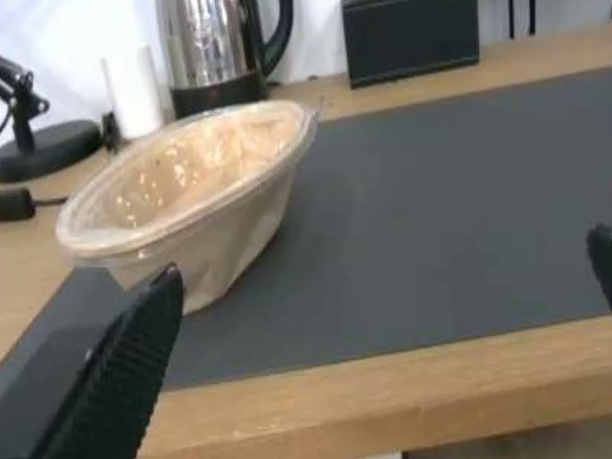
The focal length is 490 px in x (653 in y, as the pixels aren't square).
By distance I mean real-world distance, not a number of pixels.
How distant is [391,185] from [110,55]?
0.455 metres

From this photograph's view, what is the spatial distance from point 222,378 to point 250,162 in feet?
0.576

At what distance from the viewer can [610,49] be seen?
64.6 cm

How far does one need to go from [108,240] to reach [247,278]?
0.103 m

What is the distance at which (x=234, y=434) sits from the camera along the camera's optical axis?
234 millimetres

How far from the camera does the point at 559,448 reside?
1.104m

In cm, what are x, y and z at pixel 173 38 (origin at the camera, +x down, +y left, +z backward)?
(-20.6, 18.9, -71.7)

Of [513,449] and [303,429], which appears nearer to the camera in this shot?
[303,429]

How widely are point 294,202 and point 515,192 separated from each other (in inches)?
7.25

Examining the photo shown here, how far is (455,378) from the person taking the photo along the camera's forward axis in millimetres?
231

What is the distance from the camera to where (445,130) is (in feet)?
1.674

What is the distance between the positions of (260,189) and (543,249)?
0.178 m

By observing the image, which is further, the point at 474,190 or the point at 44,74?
the point at 44,74

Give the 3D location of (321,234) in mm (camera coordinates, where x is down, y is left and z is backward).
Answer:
(3, -12, -376)

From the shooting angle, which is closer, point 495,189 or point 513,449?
point 495,189

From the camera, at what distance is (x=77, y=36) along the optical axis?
87.4 centimetres

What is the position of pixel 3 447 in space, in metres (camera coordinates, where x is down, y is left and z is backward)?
(0.022, 0.041, -0.071)

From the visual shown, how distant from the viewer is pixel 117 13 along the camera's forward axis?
0.856 m

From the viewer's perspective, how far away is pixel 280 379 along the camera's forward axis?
0.257m

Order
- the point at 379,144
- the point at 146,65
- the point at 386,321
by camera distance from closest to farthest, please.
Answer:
the point at 386,321 → the point at 379,144 → the point at 146,65

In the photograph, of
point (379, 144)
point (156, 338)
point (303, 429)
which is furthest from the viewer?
point (379, 144)

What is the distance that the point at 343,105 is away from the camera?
676mm

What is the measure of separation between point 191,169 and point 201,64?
1.117 feet
